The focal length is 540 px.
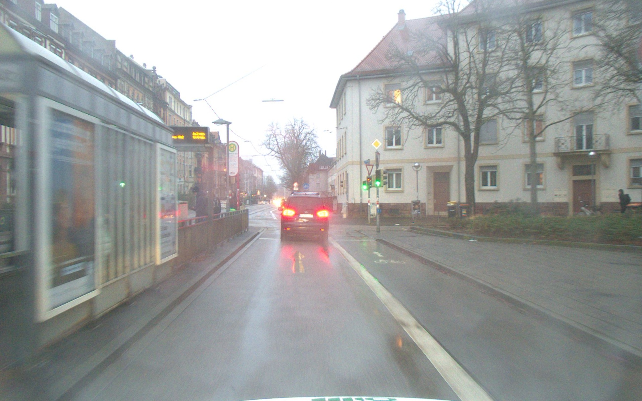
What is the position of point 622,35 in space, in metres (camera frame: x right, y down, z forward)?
(3.17, -1.65, 5.79)

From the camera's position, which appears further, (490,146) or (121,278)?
(490,146)

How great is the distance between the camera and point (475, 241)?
17.0 meters

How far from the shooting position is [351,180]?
41.0 metres

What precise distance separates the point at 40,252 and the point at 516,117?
35079 millimetres

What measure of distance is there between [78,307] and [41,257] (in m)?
0.52

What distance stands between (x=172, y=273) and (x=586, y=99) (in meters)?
7.12

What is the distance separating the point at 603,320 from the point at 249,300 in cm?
478

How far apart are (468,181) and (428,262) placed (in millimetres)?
21588

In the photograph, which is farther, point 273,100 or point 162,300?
point 273,100

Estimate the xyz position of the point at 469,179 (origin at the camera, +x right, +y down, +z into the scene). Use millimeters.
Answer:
(9080, -1038, 34180)

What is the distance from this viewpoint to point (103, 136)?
6.17m

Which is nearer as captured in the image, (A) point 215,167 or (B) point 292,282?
(B) point 292,282

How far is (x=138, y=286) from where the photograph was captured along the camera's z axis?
24.3 ft

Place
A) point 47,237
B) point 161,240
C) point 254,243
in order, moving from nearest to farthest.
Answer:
point 47,237 < point 161,240 < point 254,243

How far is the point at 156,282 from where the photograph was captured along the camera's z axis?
27.9 feet

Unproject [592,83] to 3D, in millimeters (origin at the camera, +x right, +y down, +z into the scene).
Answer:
(2923, -1196, 5939)

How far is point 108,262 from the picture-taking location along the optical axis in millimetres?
6401

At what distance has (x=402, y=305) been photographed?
7.75m

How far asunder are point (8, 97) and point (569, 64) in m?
5.61

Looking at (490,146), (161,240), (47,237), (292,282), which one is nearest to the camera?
(47,237)

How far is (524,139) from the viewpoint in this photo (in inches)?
1400

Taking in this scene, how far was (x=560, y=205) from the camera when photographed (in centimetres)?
3464
